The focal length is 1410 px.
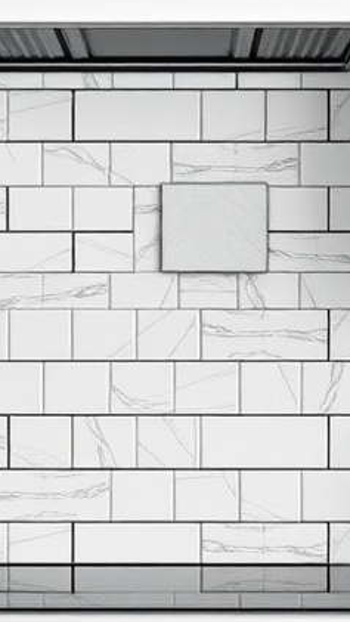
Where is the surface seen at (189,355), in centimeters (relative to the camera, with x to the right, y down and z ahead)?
(3, 8, 264)

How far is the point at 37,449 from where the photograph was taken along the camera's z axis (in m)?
2.62

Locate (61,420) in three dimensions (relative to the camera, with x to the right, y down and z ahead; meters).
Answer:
(-0.21, 0.20, 2.63)

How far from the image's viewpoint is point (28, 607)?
206 centimetres

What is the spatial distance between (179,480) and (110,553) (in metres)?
0.19

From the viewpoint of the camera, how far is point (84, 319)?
2.63 m

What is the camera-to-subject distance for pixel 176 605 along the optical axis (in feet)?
6.90

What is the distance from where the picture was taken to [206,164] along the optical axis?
265 cm

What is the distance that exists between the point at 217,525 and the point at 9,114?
33.7 inches

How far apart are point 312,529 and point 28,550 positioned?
532 mm

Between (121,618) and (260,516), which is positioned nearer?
(121,618)

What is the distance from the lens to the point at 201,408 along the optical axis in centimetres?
263

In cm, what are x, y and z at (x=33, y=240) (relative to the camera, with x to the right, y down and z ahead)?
(-26, -13, 264)

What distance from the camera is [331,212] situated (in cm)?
265

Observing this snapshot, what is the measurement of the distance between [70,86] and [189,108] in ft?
0.74

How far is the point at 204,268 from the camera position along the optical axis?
8.58 feet

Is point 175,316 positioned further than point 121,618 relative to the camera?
Yes

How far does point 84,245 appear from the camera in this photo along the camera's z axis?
2.64 m

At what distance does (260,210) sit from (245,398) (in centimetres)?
35

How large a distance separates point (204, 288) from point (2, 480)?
0.52 metres
